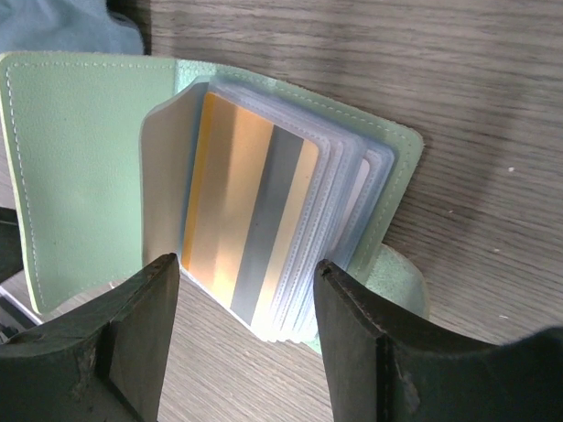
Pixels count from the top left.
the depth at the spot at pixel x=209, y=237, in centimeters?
15.9 centimeters.
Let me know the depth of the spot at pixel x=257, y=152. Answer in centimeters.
13.7 centimeters.
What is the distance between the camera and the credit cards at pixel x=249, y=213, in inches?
5.7 inches.
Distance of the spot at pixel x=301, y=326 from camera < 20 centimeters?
Yes.
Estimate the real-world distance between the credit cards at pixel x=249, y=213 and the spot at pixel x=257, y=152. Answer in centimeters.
2.3 centimeters.
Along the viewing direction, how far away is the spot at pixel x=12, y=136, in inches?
4.6 inches.
